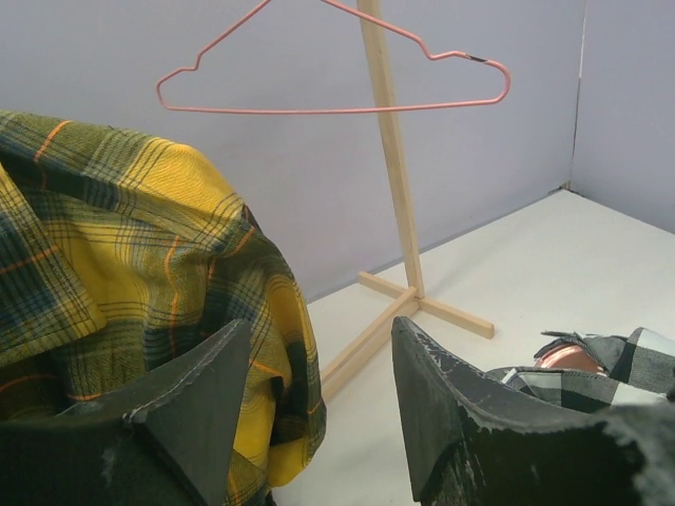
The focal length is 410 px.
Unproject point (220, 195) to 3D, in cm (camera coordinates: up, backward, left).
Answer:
(3.0, -20.1, 6.0)

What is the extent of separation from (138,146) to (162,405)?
0.160 m

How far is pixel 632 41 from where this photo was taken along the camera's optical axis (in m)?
0.705

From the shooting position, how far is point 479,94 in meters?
0.755

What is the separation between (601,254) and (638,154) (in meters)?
0.226

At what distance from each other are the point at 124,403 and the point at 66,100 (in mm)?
611

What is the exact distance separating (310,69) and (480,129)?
1.172 feet

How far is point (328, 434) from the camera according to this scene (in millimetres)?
543

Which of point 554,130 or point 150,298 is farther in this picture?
point 554,130

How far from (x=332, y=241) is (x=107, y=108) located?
16.47 inches

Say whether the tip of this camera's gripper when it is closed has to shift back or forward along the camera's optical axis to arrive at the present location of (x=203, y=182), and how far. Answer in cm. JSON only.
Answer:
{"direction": "forward", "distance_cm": 5.0}

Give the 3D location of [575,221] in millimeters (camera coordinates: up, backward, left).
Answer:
(69, -806, -460)

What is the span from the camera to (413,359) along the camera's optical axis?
4.18 inches

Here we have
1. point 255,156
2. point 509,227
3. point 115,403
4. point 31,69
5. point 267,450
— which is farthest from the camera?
point 509,227

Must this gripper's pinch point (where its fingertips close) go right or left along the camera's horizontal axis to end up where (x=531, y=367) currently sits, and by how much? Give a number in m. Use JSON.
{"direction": "right", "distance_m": 0.162}

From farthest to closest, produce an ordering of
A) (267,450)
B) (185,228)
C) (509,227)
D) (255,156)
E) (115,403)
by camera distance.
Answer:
1. (509,227)
2. (255,156)
3. (267,450)
4. (185,228)
5. (115,403)

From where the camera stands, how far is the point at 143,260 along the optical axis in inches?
7.85

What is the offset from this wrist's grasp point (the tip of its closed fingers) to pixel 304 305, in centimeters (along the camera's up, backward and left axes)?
(-0.2, -8.3, 1.3)

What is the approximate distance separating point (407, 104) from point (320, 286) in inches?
14.77

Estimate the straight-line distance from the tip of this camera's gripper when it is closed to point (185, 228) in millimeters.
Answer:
93

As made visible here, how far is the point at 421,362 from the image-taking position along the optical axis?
3.91 inches

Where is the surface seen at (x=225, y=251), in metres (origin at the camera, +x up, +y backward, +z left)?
(0.003, -0.199, 0.057)

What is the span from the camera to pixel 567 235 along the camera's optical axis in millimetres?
776

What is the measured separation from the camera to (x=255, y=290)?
0.733 feet

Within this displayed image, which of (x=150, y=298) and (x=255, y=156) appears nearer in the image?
(x=150, y=298)

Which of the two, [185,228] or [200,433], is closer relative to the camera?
[200,433]

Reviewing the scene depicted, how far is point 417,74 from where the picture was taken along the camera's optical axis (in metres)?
0.695
